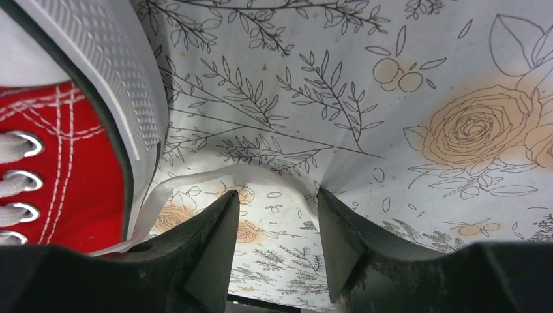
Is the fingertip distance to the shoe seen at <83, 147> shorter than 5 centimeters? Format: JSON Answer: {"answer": false}
